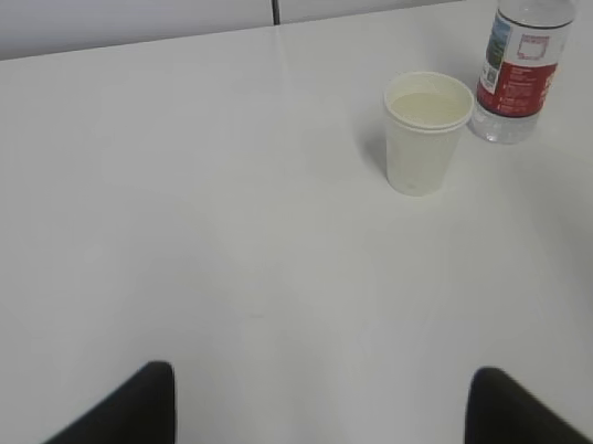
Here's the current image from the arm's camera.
**Picture the camera frozen in place: which way must the cup move to reach the horizontal centre of the image?**
left

**I'm curious, is the cup narrower than 10 cm?**
yes

**Versus the bottle, is the cup further right or further left in the image?**
left

